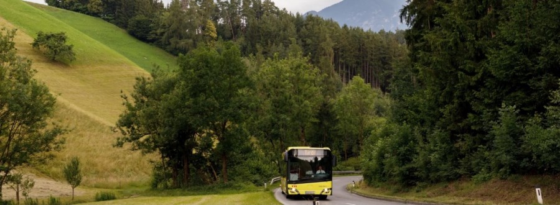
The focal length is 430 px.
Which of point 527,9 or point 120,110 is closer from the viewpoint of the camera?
point 527,9

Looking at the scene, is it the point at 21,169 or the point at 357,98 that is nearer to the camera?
the point at 21,169

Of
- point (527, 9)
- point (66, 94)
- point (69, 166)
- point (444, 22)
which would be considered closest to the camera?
point (527, 9)

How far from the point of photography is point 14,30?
30.4 m

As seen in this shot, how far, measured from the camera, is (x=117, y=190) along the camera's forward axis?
40.9 meters

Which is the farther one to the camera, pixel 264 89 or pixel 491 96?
pixel 264 89

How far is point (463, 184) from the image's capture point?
21.2 metres

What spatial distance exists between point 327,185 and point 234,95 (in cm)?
1513

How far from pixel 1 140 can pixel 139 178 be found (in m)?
16.1

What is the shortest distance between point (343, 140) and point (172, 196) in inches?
1690

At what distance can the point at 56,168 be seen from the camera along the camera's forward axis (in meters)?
45.2

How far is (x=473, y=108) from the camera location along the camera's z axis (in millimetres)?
20312

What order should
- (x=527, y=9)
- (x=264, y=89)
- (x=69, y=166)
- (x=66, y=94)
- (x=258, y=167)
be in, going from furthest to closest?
1. (x=66, y=94)
2. (x=264, y=89)
3. (x=258, y=167)
4. (x=69, y=166)
5. (x=527, y=9)

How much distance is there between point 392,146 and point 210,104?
585 inches

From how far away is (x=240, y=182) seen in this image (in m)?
37.2

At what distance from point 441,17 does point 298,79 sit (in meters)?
29.1

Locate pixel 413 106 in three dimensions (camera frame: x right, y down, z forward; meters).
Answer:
(9.06, 0.27, 29.36)

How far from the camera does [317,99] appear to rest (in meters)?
58.3

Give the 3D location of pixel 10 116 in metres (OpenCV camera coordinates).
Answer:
(-18.89, 0.98, 30.38)

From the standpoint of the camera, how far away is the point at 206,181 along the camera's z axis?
40.1m

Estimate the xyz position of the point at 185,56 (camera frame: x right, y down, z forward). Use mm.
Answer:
(-7940, -3852, 36438)

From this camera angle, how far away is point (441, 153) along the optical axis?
23219mm

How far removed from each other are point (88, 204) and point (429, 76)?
800 inches
